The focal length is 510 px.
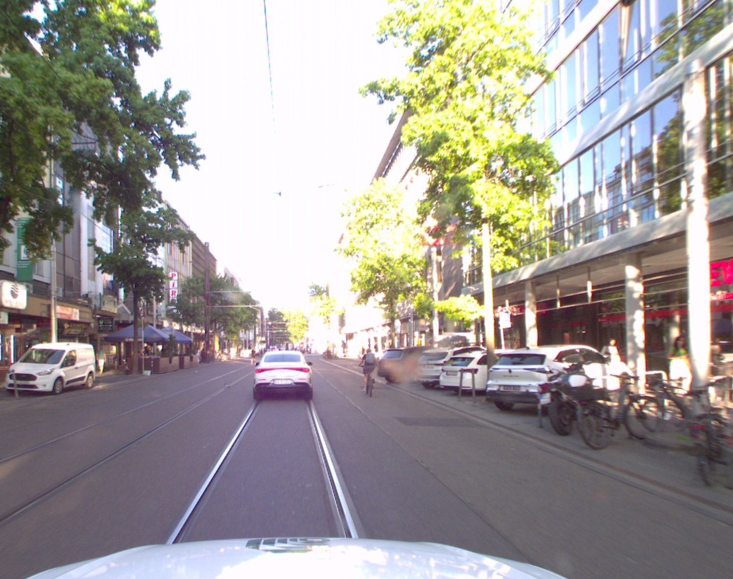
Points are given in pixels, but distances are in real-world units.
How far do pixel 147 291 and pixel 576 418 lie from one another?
90.7 ft

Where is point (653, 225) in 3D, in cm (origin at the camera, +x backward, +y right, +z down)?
(-1474, 707, -149)

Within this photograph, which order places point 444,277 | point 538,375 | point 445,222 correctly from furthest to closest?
1. point 444,277
2. point 445,222
3. point 538,375

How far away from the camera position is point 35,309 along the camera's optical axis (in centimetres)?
2014

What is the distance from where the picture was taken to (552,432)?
1015 centimetres

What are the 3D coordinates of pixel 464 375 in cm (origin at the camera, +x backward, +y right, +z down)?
(-1718, 302, 281)

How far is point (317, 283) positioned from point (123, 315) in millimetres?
42490

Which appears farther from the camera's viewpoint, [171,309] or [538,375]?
[171,309]

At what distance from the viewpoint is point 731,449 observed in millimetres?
7836

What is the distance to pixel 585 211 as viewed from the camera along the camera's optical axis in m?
18.2

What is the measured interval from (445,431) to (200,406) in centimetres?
668

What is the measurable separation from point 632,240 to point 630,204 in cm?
111

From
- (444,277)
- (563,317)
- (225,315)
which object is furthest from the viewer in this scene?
(225,315)

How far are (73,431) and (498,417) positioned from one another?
9.33 metres

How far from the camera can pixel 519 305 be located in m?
26.0

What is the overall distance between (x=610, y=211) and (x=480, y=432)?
480 inches

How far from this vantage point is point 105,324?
30.1 meters

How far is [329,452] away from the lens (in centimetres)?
733

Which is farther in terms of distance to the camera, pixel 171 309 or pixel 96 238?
pixel 171 309

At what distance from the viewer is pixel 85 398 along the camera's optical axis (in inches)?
594

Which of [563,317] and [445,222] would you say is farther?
[563,317]

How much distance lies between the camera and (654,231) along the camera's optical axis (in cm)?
1469

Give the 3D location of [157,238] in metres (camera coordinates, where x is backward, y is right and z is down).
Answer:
(-29.72, -12.70, -3.03)
